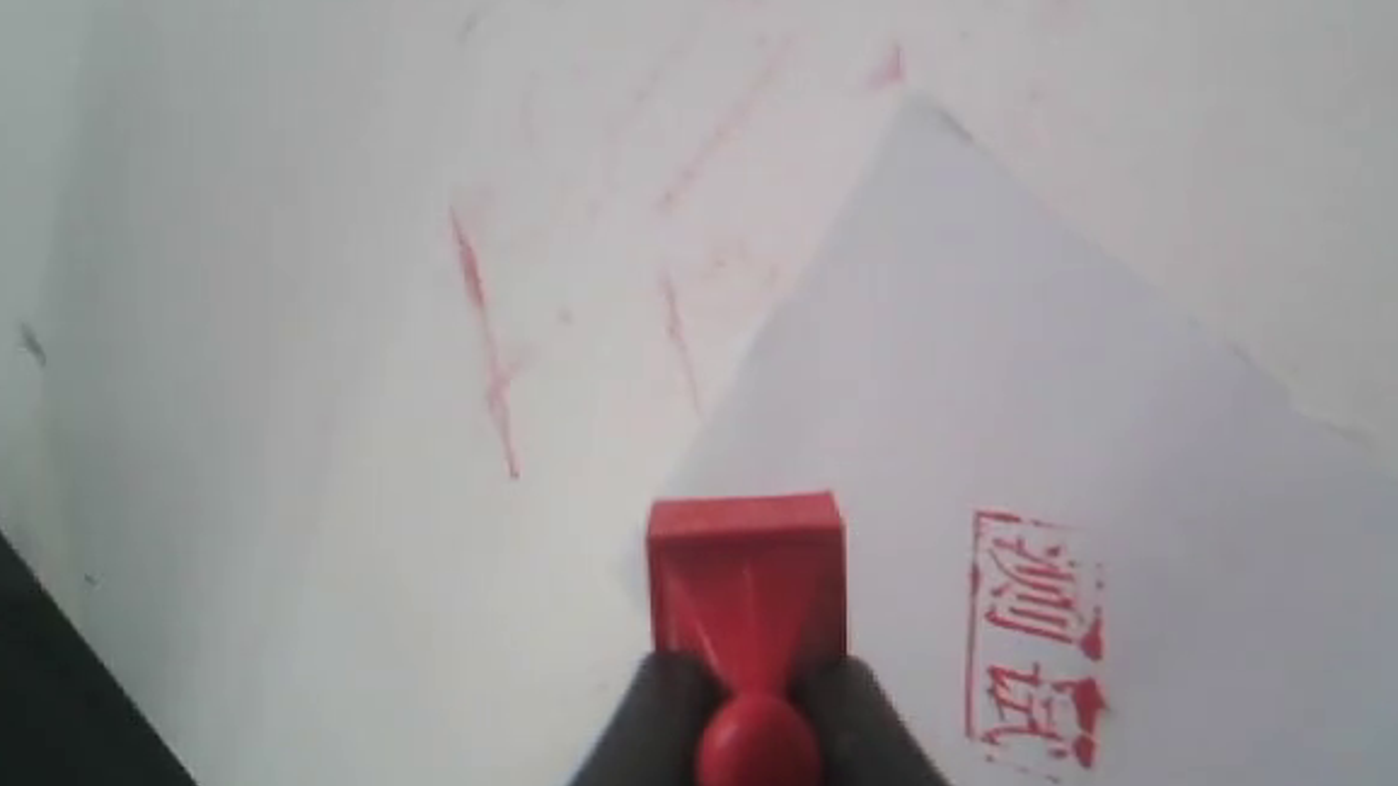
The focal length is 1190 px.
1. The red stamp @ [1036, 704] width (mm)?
Best guess: 19 mm.
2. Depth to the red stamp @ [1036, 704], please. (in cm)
The depth is 17.6 cm.
